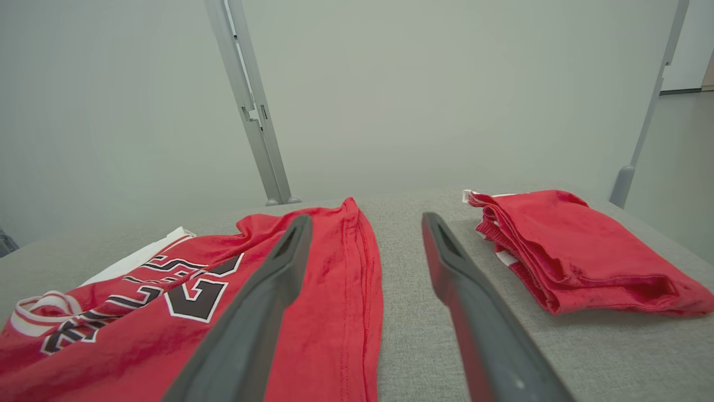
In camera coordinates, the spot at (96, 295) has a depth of two hundred ninety-four millimetres.
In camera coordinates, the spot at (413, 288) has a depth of two hundred sixty-nine millimetres.
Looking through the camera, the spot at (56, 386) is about one hundred ninety-five millimetres away.
